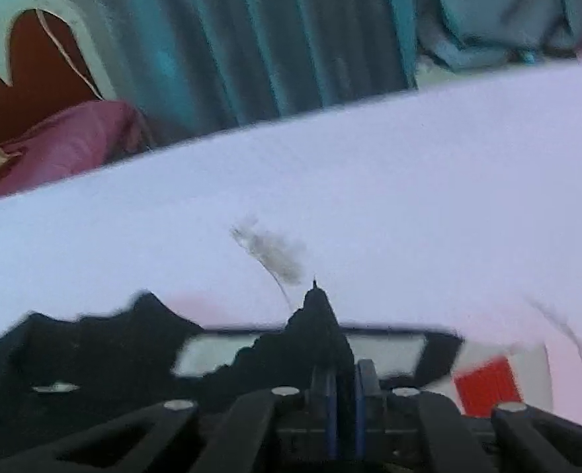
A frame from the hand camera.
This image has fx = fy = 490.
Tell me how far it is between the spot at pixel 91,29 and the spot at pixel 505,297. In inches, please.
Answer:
60.8
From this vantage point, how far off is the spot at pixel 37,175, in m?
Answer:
1.305
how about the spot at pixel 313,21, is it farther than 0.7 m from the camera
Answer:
Yes.
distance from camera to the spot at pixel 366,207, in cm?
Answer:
27.7
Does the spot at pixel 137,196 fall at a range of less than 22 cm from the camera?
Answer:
No.
